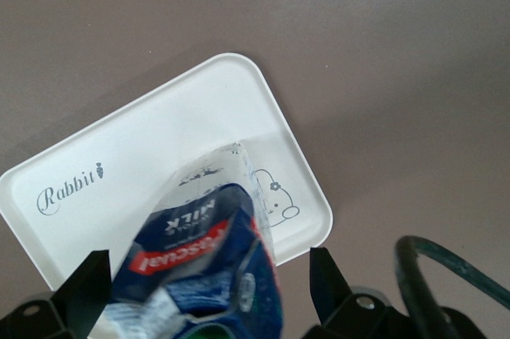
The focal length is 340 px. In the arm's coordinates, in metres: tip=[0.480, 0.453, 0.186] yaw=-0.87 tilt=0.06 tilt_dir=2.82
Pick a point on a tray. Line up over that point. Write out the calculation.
Tray: pixel (126, 147)
Going straight down, the gripper lands at: (210, 253)
Offset right in the image ≈ -0.103 m
Offset up in the image ≈ 0.018 m
Image right, in the arm's axes = (cos(yaw), sin(yaw)) = (cos(-0.87), sin(-0.87)) = (0.645, -0.764)
Image up, in the arm's axes = (-sin(yaw), cos(yaw)) = (0.764, 0.645)
Move = offset right × image right + offset up × image up = -0.103 × (0.645, -0.764) + 0.018 × (0.764, 0.645) = (-0.053, 0.090) m
New position = tip + move = (0.480, 0.453) + (-0.053, 0.090) = (0.427, 0.543) m
Length of the move = √((-0.053)² + 0.090²) = 0.104 m
Already lined up (within 0.02 m)? 0.104 ≥ 0.02, so no
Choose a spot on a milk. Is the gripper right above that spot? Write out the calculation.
Milk: pixel (204, 261)
Going straight down, the gripper lands at: (210, 253)
Offset right in the image ≈ 0.001 m
Offset up in the image ≈ 0.014 m (measured in the arm's xy plane; from this camera angle, the point appears below the landing spot)
Image right, in the arm's axes = (cos(yaw), sin(yaw)) = (cos(-0.87), sin(-0.87)) = (0.645, -0.764)
Image up, in the arm's axes = (-sin(yaw), cos(yaw)) = (0.764, 0.645)
Move = offset right × image right + offset up × image up = 0.001 × (0.645, -0.764) + 0.014 × (0.764, 0.645) = (0.011, 0.008) m
New position = tip + move = (0.480, 0.453) + (0.011, 0.008) = (0.491, 0.461) m
Length of the move = √(0.011² + 0.008²) = 0.014 m
Lined up (within 0.02 m)? 0.014 < 0.02, so yes
